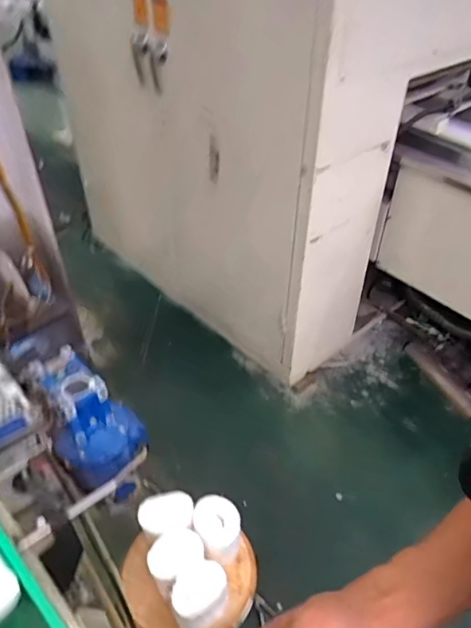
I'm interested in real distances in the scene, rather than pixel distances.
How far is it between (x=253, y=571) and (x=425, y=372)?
1.276 meters

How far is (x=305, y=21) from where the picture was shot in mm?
1169

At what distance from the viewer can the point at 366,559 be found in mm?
1676

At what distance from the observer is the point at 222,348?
2055mm

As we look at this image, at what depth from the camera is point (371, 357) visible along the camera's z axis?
206.9 cm

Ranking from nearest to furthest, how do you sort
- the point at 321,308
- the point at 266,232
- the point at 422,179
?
the point at 422,179
the point at 266,232
the point at 321,308

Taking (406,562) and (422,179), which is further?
(422,179)

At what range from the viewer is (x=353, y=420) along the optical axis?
183.8 cm

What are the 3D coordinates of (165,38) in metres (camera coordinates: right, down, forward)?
(-0.194, -0.771, 1.544)

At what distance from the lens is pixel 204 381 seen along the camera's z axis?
194.0cm

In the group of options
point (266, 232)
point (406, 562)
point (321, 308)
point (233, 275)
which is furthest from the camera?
point (321, 308)

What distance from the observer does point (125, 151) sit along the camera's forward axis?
1.949 meters

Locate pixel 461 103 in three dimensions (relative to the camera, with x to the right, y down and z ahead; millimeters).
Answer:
(722, -665, 1649)

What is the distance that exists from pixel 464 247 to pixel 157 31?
107.4 cm

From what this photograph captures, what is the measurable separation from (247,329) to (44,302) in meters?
0.748

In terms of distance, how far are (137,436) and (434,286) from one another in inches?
43.20

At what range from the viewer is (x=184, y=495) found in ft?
3.459

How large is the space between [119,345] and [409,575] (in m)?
1.761

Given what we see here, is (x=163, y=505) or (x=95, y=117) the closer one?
(x=163, y=505)

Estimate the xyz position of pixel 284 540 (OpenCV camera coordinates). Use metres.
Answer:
(0.169, 0.785, 1.710)

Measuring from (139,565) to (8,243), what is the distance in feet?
3.737

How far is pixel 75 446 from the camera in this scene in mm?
1018

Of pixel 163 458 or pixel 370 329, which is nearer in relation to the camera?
pixel 163 458
